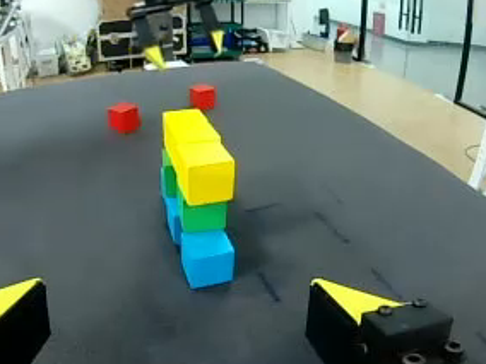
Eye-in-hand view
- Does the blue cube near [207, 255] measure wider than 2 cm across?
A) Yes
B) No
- A)
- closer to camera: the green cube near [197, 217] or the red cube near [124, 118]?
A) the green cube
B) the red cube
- A)
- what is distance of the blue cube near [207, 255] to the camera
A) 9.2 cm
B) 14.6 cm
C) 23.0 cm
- C)
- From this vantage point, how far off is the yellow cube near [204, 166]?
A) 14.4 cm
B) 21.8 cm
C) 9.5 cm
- B)
